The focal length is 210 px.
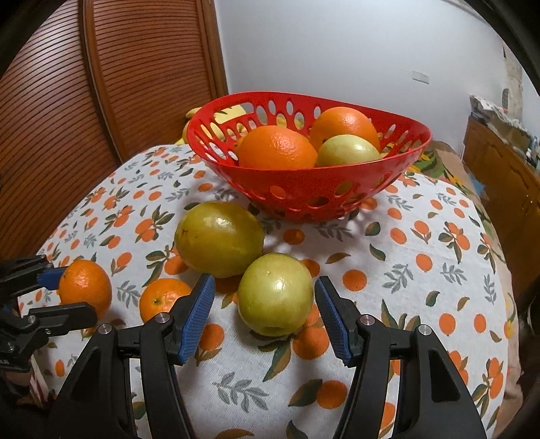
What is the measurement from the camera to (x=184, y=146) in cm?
39.7

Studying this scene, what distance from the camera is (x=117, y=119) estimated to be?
23.42 inches

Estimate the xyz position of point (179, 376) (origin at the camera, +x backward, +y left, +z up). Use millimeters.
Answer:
(-109, 61, -108)

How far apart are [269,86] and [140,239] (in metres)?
2.15

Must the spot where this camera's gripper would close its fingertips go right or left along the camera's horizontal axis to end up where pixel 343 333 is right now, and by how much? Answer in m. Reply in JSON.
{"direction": "right", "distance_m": 0.030}

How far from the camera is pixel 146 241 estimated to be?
0.21 metres

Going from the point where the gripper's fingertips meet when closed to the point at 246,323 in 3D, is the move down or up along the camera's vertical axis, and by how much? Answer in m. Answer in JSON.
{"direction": "down", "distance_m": 0.024}

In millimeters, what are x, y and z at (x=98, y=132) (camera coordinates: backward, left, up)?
(-562, 656, 360)

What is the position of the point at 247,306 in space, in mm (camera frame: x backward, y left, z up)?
(-113, 10, -48)

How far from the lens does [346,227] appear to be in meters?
0.20

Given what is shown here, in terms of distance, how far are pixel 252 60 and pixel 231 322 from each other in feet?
7.54

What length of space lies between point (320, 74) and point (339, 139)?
1.97 m

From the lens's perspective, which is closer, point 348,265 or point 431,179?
point 348,265

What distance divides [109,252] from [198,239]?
0.16m

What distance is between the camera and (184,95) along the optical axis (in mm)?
883

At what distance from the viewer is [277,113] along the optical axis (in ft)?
0.92

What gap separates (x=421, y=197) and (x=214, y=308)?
28.1 cm

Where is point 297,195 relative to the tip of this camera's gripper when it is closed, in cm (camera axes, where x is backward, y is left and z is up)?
(-0.2, -1.9, 5.4)

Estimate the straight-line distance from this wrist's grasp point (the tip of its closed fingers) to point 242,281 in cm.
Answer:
1.5

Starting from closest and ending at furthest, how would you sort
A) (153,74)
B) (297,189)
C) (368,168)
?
(368,168) → (297,189) → (153,74)

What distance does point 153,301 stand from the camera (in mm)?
117

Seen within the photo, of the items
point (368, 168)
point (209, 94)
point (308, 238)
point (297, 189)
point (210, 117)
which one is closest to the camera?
point (368, 168)

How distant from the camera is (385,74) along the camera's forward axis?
4.112 ft

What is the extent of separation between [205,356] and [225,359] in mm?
15

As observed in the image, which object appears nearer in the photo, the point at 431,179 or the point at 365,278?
the point at 365,278

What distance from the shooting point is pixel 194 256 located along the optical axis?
13.9 centimetres

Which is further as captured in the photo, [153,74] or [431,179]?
[153,74]
